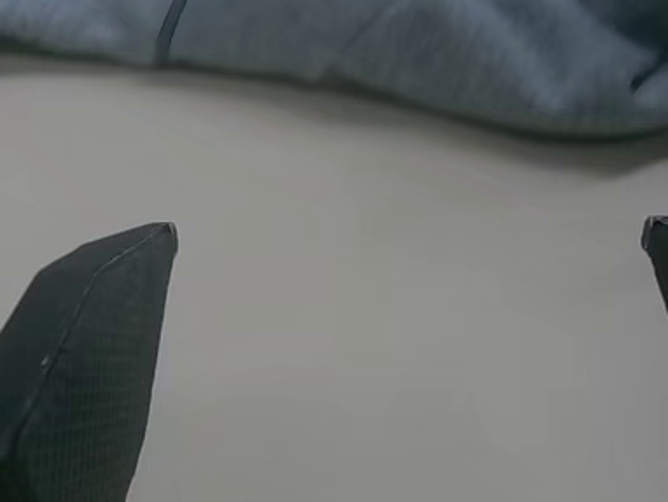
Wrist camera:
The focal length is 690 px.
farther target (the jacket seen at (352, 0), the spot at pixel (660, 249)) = the jacket seen at (352, 0)
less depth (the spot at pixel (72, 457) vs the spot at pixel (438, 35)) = the spot at pixel (72, 457)
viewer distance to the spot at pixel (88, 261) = 0.078 m
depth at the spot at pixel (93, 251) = 0.082 m
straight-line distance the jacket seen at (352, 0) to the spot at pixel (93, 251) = 0.188 m
